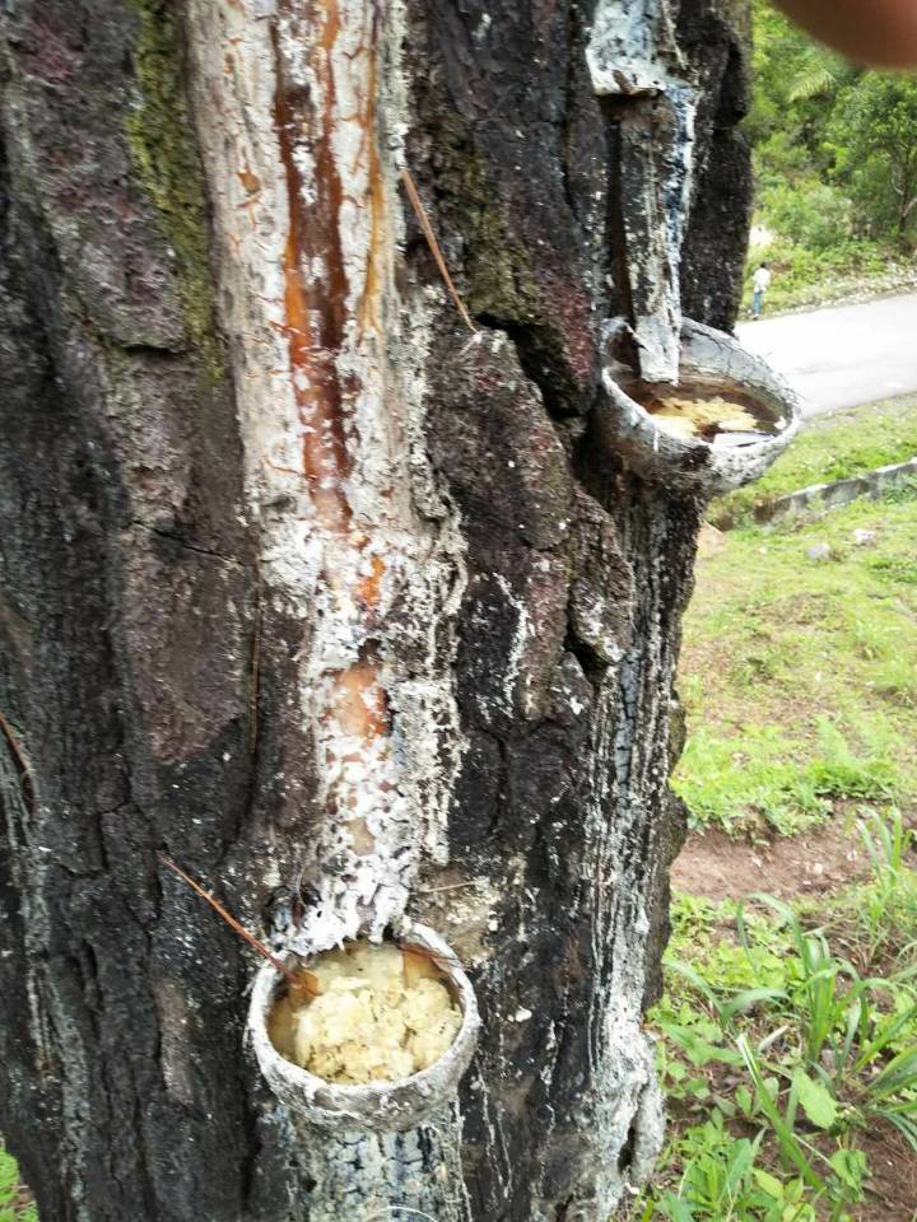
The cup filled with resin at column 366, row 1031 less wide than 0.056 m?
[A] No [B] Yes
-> [A] No
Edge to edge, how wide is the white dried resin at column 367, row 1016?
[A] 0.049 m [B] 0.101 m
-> [B] 0.101 m
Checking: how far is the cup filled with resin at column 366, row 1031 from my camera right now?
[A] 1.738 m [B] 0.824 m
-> [B] 0.824 m
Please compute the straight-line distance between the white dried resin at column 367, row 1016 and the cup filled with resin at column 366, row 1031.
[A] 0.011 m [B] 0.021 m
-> [A] 0.011 m
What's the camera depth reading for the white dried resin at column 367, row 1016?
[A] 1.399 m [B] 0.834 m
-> [B] 0.834 m
